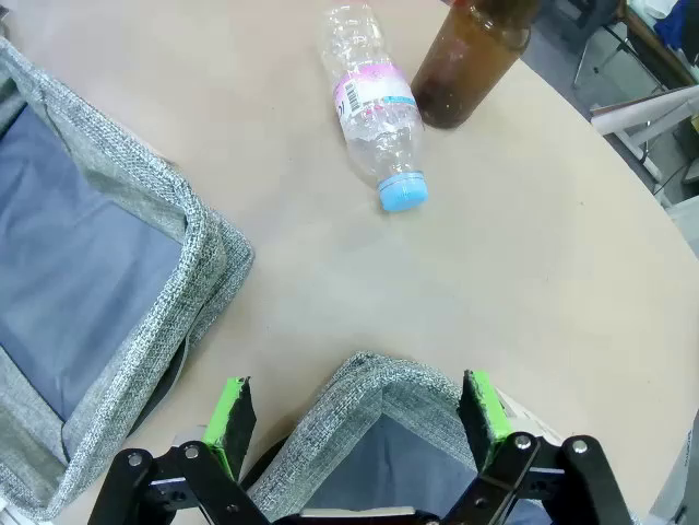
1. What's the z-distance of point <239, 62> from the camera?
roughly 0.285m
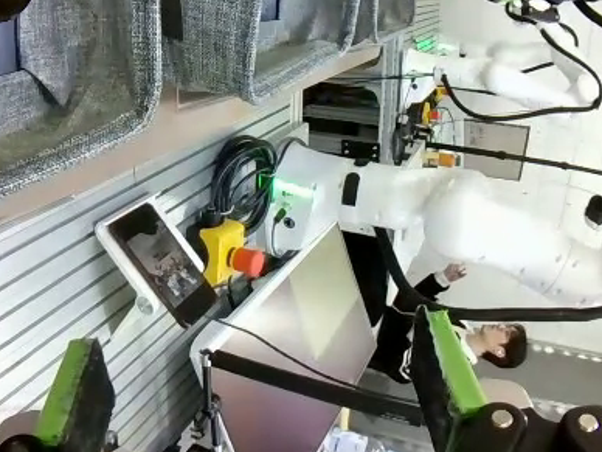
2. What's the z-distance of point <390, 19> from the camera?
roughly 0.923m
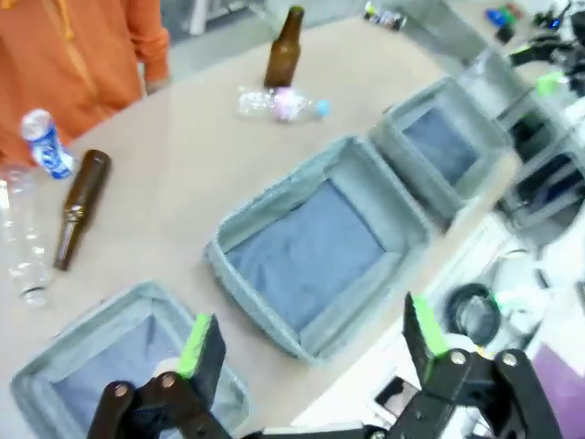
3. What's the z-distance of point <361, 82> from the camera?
roughly 0.698m
